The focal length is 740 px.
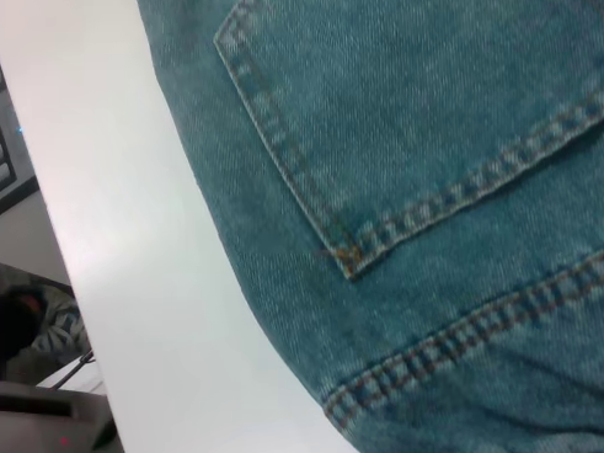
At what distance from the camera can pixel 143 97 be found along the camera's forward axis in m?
0.323

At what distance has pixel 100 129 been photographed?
32.8 centimetres

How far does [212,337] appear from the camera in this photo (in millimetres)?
273

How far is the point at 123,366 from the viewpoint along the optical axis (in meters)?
0.289

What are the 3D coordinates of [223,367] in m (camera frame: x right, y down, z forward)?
(-0.028, 0.051, 0.268)

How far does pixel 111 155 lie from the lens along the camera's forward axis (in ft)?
1.051

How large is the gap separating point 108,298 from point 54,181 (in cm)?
6.6

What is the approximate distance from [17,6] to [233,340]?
0.212 metres

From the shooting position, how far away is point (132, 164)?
12.35 inches

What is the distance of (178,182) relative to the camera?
30.0 centimetres

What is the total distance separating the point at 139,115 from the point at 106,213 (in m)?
0.044

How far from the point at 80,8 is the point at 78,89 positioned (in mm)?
42

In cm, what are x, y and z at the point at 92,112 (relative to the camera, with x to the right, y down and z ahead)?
(-9.2, -5.0, 33.3)

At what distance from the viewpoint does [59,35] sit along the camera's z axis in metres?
0.356

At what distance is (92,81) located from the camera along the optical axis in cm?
33.9

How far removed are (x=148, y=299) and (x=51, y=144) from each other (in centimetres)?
9.7

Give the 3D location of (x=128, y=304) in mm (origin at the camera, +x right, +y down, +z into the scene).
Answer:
(-68, 31, 294)
